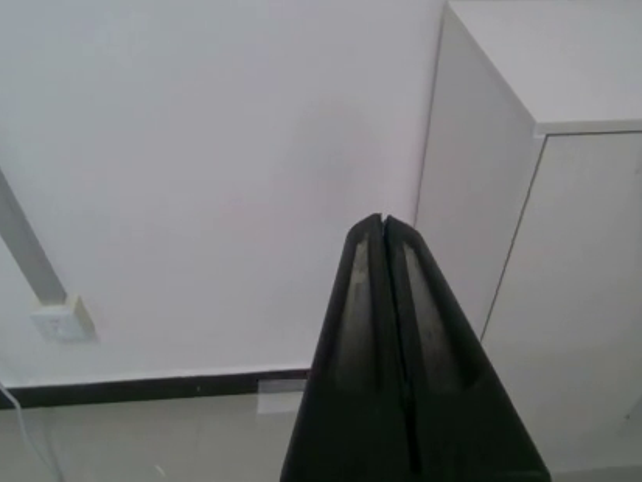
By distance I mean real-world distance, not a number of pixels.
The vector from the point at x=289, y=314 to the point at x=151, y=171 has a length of 369 millimeters.
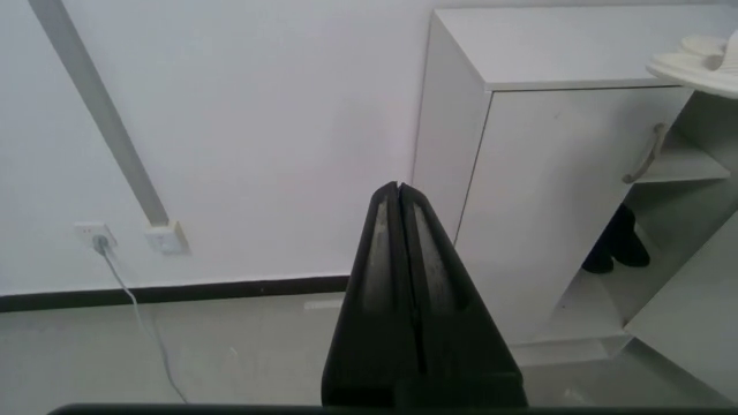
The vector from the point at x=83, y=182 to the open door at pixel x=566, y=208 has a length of 941 millimeters.
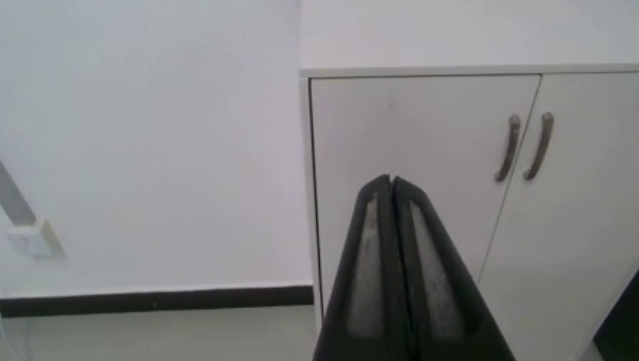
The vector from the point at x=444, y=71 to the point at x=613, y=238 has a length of 423 millimeters.
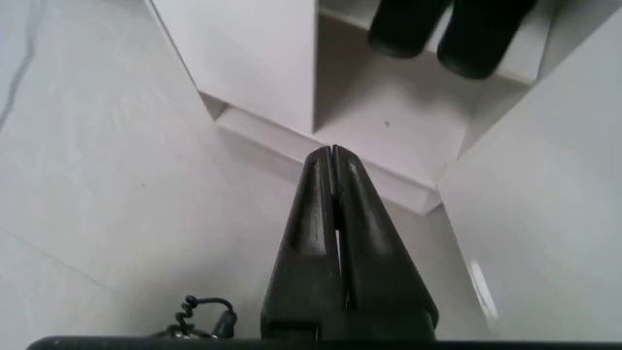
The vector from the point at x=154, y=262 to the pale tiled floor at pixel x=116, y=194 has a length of 202 millimeters.
